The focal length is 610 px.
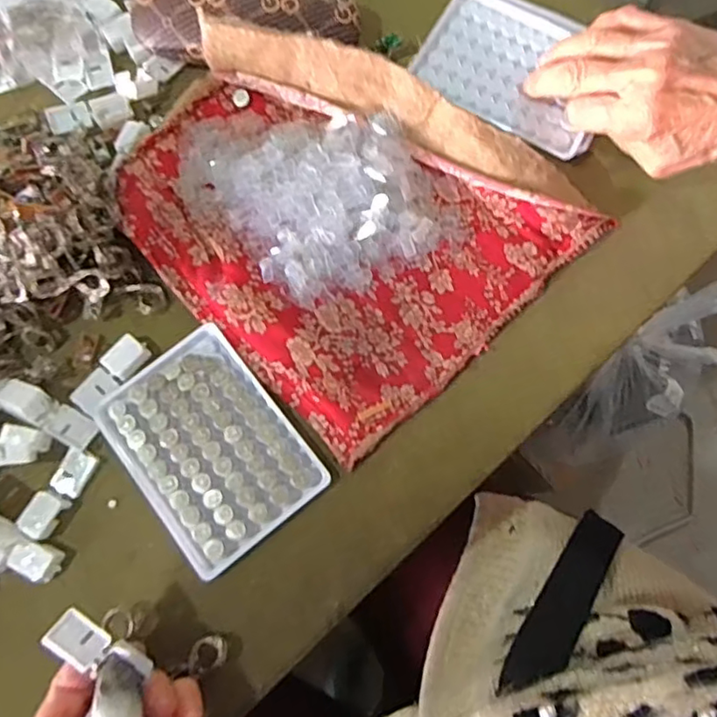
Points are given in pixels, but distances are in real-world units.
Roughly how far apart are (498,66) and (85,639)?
1.428 feet

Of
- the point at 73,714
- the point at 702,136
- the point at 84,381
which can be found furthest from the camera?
the point at 84,381

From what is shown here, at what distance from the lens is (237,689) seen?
35.2 centimetres

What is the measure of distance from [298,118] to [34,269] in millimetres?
199

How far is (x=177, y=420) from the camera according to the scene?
1.262 feet

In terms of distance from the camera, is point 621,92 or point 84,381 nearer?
point 621,92

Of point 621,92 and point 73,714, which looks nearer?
point 73,714

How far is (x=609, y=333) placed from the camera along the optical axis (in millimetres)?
392

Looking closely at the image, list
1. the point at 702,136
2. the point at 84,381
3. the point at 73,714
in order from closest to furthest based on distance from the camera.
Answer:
the point at 73,714, the point at 702,136, the point at 84,381

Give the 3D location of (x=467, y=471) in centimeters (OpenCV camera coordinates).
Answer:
(6.8, 7.0, 37.6)

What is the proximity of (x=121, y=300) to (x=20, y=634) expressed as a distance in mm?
208

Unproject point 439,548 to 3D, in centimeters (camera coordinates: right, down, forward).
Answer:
(6.2, 14.5, 46.7)

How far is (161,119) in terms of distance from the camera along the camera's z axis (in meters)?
0.436

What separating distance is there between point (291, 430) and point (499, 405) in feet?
0.435

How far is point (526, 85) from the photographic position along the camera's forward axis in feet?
1.330

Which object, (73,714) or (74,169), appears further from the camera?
(74,169)

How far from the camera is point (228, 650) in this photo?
1.155ft

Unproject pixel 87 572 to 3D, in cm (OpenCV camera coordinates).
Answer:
(-16.2, 12.8, 37.4)

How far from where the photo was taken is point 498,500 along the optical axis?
1.584ft

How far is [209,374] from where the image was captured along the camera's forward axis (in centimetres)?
39.1

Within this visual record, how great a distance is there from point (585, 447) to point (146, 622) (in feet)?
2.075

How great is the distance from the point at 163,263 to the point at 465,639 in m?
0.321

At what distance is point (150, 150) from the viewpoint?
0.423 m
